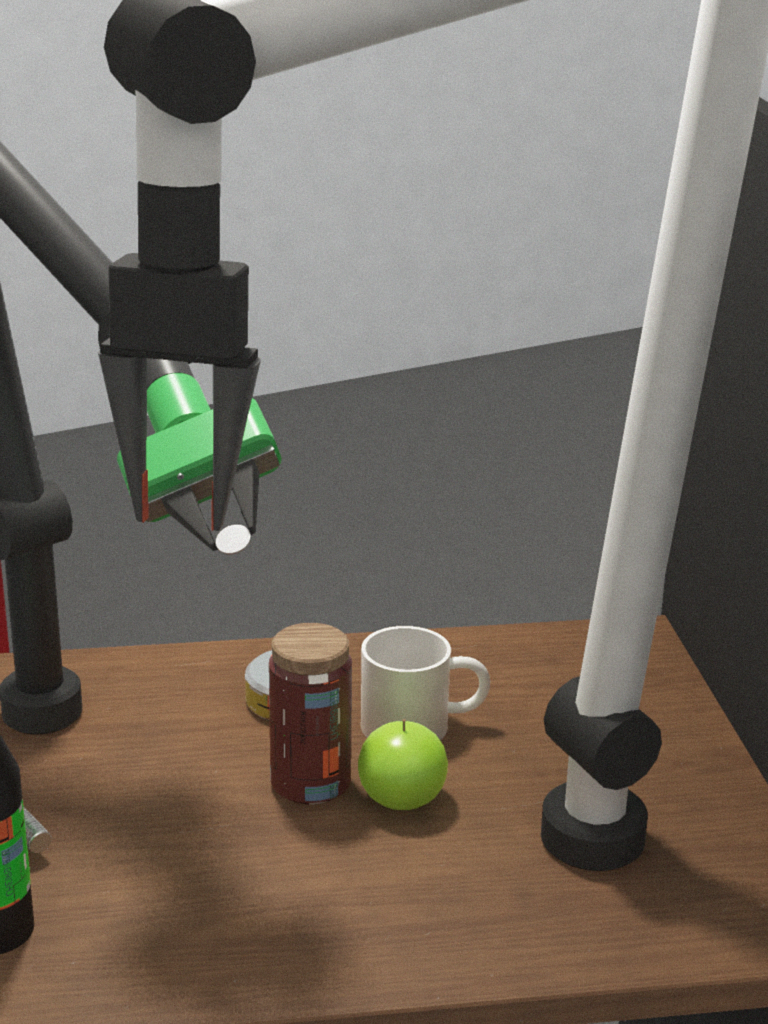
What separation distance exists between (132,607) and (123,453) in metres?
2.293

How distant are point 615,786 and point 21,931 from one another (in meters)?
0.460

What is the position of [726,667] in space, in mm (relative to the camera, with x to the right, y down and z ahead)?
(313, 142, 1504)

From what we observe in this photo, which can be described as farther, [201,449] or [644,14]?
[644,14]

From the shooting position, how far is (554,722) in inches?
50.91

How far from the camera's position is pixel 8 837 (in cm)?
117.0

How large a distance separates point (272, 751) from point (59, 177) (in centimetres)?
270.8

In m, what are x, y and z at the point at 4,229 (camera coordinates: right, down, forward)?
(-0.875, -0.651, 3.796)

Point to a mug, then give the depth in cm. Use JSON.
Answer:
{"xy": [412, 687], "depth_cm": 142.4}

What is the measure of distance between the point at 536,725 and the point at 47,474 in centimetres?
253.3

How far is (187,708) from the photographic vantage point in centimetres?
150.6

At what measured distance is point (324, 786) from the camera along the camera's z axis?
1365mm

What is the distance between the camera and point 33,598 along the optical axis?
1417mm

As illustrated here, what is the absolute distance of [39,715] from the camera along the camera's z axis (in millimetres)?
1451

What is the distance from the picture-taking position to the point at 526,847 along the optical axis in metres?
1.330

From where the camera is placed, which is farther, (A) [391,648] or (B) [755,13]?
(A) [391,648]

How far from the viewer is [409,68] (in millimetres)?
4136

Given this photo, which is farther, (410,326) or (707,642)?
(410,326)
